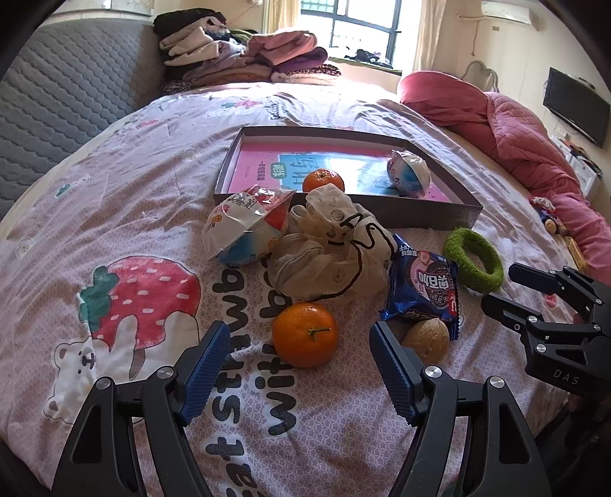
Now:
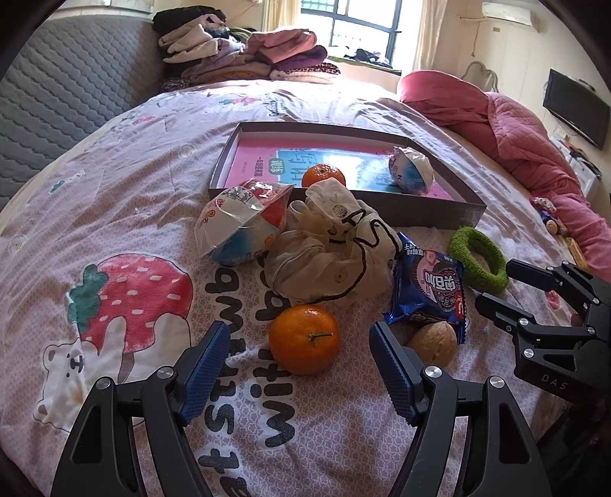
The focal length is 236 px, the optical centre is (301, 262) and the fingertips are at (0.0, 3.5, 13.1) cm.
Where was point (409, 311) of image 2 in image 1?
[403, 309]
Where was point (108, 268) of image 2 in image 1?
[118, 269]
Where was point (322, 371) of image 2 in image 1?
[322, 364]
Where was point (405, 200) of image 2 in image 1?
[402, 203]
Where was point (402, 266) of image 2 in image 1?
[397, 266]
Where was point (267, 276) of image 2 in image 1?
[270, 276]
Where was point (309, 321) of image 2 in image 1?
[309, 318]
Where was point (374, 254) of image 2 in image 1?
[370, 256]
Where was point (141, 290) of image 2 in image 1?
[151, 290]
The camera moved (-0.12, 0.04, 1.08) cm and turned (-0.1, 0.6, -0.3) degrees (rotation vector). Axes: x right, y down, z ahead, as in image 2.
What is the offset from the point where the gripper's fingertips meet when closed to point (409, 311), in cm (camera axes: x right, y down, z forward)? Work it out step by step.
Match in image 1: (403, 309)
Lens distortion: small
Without the rotation = (403, 309) rotated by (0.1, -0.6, 0.3) degrees = (400, 309)
Shift in x = 400 - 409 = -9 px, too small to triangulate
Estimated depth ~ 12.7 cm
Right of the camera ~ 6.4 cm
Down from the camera ~ 2.9 cm
From the fingertips = (right, down, depth) - fingertips = (6.4, 2.9, 12.7) - (0.0, 3.5, 13.1) = (6.4, -0.6, -0.4) cm
Would closing now pinch that exact spot? no
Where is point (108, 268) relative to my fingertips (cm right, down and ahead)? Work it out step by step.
Match in image 1: (118, 269)
Lens distortion: too large to triangulate
Estimated depth ~ 14.2 cm
Right of the camera ~ -15.5 cm
Down from the camera ~ 0.5 cm
From the fingertips = (right, down, depth) - fingertips = (-15.5, 0.5, 14.2) - (0.0, 3.5, 13.1) = (-15.5, -3.0, 1.1) cm
Would closing now pinch that exact spot? no
